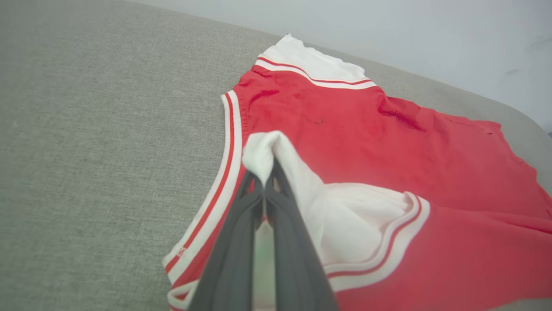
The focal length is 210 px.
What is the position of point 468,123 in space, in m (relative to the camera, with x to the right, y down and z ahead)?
(0.300, -0.034, 0.319)

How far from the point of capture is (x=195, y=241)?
0.458 ft

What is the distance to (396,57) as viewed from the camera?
572mm

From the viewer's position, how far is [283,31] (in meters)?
0.518

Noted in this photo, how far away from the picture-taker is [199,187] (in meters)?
0.161

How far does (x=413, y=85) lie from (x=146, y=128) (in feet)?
1.305

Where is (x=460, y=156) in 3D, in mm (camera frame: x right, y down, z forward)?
(237, 13, 263)

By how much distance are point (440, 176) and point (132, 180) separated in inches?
11.73

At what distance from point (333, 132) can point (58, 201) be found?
23.2cm

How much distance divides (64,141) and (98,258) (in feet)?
0.319

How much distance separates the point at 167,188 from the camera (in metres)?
0.155

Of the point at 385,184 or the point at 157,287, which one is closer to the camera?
the point at 157,287

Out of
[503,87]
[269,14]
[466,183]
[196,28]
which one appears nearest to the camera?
[466,183]

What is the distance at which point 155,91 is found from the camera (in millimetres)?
207

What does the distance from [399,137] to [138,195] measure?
26.8cm

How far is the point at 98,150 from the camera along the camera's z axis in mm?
159

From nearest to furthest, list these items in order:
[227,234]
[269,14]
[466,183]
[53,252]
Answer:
1. [227,234]
2. [53,252]
3. [466,183]
4. [269,14]

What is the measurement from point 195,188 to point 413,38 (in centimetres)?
63.3

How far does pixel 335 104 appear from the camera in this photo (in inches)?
9.94

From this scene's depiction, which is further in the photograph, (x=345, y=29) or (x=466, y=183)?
(x=345, y=29)

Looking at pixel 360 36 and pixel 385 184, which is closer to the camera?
pixel 385 184

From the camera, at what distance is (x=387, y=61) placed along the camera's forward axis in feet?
1.912

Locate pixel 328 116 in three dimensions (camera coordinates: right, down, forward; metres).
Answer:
(0.060, -0.033, 0.241)
